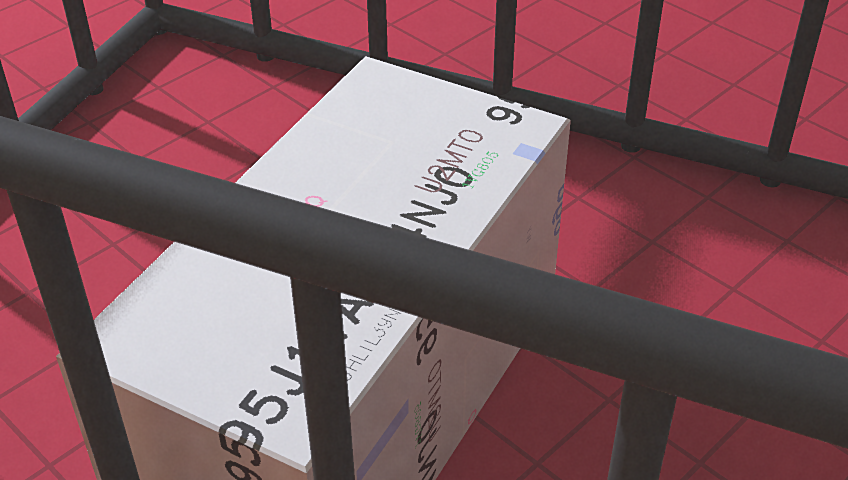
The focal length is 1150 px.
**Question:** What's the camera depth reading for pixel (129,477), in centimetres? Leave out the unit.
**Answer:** 22.7

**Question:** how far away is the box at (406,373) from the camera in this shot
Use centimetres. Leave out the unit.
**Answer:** 25.8

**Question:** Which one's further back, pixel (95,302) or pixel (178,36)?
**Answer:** pixel (178,36)

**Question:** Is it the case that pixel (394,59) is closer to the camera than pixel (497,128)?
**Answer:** nope

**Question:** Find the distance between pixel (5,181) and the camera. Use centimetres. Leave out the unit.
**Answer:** 17.1

